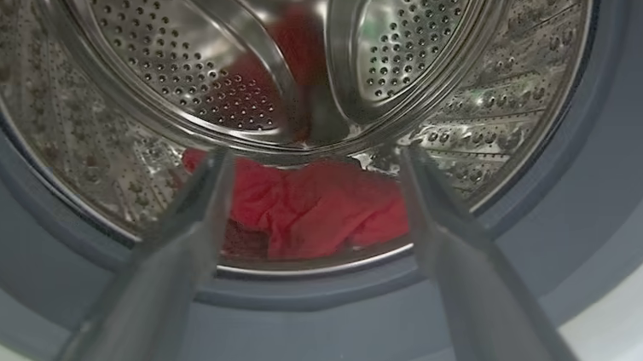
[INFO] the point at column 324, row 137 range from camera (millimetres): 596
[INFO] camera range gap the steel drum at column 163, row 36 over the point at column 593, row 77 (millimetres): 293
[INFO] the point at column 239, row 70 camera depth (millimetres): 529
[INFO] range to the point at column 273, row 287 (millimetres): 306
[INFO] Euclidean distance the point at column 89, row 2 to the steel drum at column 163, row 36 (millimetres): 85
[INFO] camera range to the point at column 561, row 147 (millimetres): 227
